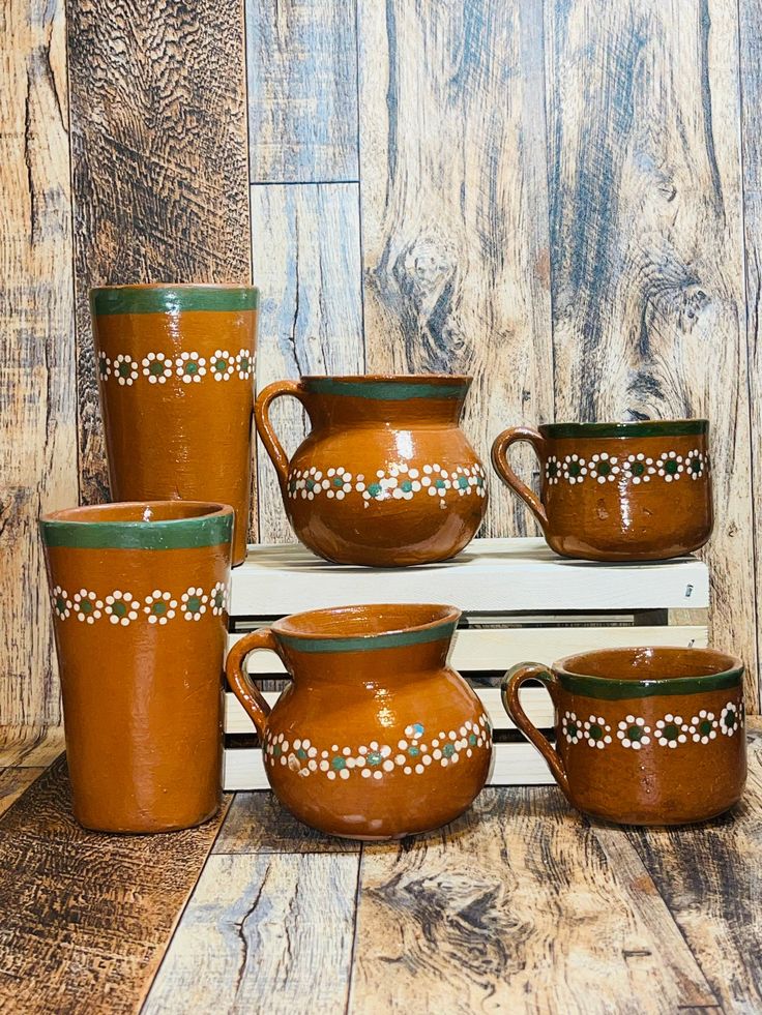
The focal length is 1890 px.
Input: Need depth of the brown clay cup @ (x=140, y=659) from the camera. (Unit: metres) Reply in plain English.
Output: Estimated at 0.975 metres.
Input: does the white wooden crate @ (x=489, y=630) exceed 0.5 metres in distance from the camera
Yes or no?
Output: yes
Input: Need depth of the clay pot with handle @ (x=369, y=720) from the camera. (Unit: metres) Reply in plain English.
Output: Roughly 0.946 metres.
